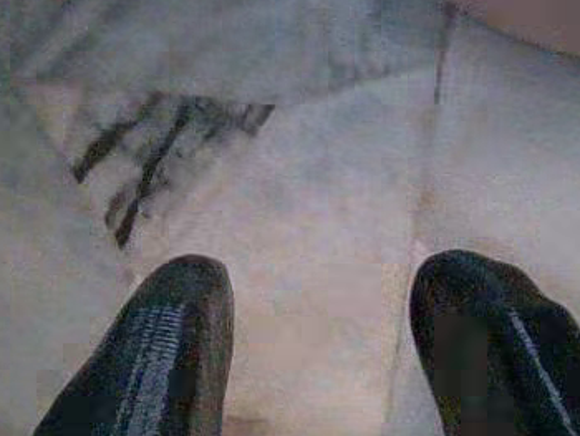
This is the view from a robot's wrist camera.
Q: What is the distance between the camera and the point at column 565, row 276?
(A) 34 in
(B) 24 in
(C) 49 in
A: B
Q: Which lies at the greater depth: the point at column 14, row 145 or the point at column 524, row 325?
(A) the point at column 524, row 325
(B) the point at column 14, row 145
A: B
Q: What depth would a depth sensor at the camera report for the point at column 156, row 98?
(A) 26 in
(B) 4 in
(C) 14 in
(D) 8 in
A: A
